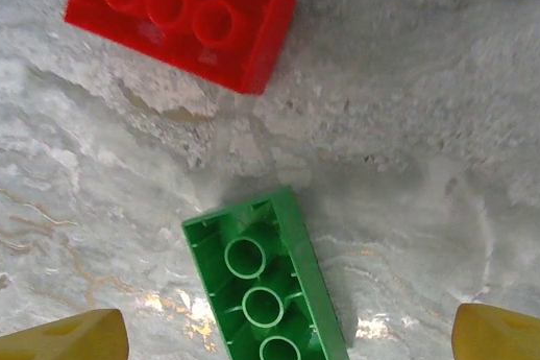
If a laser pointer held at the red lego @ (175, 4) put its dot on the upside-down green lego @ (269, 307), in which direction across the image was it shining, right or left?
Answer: right
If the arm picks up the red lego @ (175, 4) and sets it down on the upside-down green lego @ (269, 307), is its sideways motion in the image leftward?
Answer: no
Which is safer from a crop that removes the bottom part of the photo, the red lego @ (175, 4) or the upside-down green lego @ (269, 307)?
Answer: the red lego
